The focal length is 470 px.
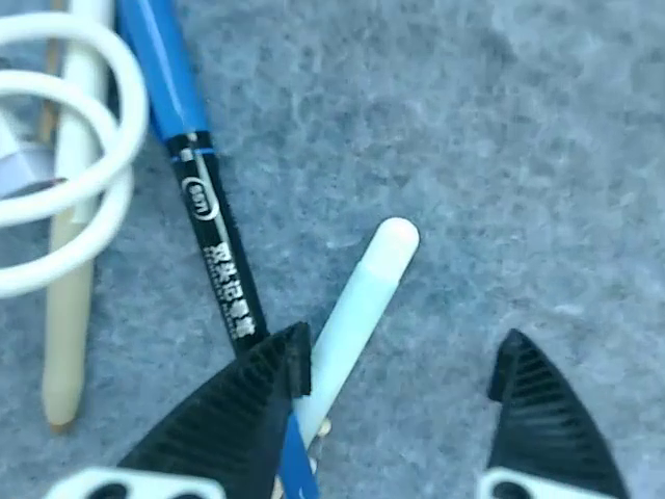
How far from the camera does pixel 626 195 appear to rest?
0.396 feet

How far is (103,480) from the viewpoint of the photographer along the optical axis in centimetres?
6.8

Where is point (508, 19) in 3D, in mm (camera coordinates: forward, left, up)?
(115, -40, 56)

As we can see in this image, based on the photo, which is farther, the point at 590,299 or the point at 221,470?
the point at 590,299

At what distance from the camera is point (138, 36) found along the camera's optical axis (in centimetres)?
11.9

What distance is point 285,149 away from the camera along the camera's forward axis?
0.127 metres

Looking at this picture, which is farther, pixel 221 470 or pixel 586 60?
pixel 586 60

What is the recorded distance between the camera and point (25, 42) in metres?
0.129

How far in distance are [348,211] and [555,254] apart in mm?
57

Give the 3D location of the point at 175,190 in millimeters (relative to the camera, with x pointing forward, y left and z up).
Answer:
(133, 49, 17)

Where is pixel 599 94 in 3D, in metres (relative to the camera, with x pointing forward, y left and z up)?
(0.116, -0.063, 0.039)

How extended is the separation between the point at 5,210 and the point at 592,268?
0.152 metres

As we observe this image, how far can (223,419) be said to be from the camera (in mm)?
90

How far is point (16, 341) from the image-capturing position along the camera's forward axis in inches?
5.81

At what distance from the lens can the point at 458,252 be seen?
128 mm

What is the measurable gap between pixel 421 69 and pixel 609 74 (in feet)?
0.150

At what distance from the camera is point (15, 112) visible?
5.21 inches

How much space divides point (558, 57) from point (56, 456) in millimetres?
192

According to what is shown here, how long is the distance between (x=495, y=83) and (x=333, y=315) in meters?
0.075

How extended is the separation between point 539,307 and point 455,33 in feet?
0.245
